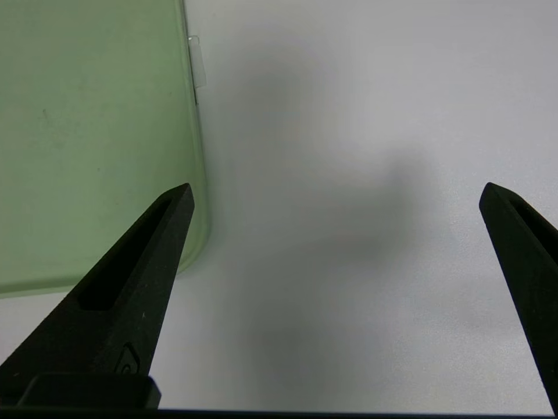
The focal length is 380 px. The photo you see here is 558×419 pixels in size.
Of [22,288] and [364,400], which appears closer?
[364,400]

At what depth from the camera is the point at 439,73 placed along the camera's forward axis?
0.637 feet

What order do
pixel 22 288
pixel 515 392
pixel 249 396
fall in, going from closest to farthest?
pixel 515 392 < pixel 249 396 < pixel 22 288

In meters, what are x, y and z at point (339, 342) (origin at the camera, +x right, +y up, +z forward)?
(0.034, -0.074, 0.207)

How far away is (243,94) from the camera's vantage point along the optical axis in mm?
222

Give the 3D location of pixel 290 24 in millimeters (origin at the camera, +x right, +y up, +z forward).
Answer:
(7, 105, 215)

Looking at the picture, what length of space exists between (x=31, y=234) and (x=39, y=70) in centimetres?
10.8

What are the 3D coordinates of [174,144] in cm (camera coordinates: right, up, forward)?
(-6.3, 3.9, 23.1)

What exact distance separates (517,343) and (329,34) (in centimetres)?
19.2

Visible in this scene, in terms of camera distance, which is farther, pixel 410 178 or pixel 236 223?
pixel 236 223

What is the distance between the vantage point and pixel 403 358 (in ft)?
0.647

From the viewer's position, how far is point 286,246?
0.705 ft

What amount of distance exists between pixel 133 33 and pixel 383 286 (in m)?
0.213

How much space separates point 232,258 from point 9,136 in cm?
17.5

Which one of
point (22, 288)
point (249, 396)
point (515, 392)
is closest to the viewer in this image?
point (515, 392)

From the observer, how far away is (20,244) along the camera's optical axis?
0.851ft

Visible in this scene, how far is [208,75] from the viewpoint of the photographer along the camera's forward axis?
0.748 feet

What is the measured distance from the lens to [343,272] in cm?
20.6

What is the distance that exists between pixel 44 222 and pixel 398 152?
0.745 ft

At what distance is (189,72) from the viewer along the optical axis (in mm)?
228

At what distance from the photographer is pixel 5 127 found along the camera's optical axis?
26.2cm

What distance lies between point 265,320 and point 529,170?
0.162m

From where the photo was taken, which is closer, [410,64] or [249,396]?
[410,64]
